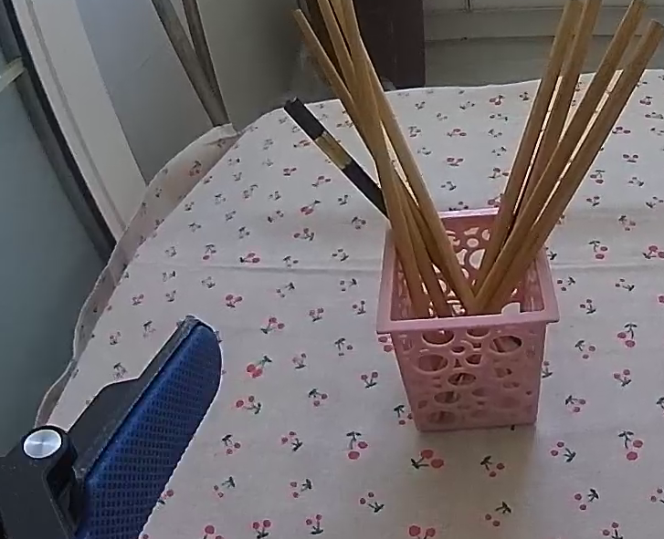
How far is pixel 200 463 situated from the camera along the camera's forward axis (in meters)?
0.322

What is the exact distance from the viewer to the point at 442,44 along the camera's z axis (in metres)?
1.214

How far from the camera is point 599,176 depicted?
408mm

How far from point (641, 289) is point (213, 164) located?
0.424 meters

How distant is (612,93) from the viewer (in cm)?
20.6

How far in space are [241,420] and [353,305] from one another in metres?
0.111

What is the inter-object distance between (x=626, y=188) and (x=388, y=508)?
29.5cm

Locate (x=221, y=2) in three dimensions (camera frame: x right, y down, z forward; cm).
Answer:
(-20.7, -44.5, 88.0)

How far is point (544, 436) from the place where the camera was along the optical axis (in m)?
0.285

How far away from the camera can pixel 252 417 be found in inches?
13.35

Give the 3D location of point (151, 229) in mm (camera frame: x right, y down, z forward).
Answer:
(-171, -32, 511)

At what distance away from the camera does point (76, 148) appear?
0.436m

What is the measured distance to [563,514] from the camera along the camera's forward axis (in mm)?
251

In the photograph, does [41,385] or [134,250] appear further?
[134,250]

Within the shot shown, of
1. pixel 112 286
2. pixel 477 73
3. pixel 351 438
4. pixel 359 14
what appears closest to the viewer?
pixel 351 438

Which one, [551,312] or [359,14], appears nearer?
[551,312]

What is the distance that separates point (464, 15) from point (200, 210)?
36.40 inches

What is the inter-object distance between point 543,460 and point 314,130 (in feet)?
0.677

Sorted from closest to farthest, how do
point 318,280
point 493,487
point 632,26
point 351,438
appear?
point 632,26 → point 493,487 → point 351,438 → point 318,280

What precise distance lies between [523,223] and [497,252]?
24mm

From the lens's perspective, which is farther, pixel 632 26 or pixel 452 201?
pixel 452 201

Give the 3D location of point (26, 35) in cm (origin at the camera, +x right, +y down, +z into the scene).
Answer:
(-24.4, -16.2, 36.1)

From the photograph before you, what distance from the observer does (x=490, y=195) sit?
420 mm
